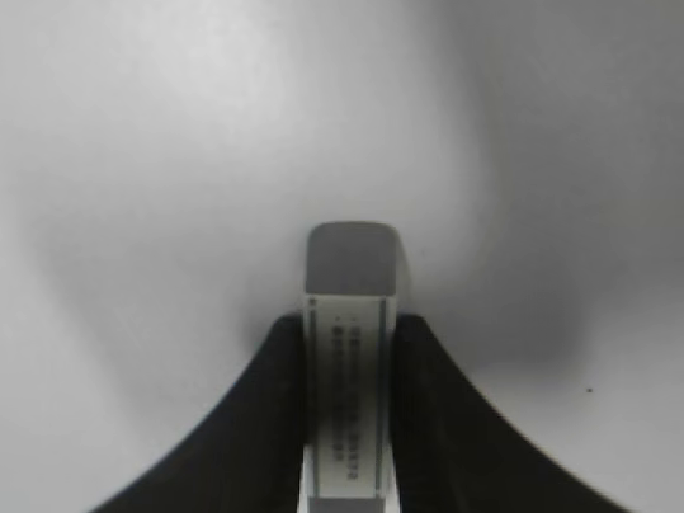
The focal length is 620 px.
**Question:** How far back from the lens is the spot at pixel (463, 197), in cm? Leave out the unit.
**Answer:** 9.9

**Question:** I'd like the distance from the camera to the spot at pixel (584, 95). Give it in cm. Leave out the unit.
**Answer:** 9.1

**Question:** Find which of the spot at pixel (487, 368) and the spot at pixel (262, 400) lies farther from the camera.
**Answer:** spot at pixel (487, 368)

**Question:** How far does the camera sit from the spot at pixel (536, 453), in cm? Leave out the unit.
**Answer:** 7.5

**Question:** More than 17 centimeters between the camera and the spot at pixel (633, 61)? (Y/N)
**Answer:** N

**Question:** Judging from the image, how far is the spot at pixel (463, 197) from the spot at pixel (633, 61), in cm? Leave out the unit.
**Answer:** 3.1

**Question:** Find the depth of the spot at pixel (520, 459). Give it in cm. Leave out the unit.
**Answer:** 7.4

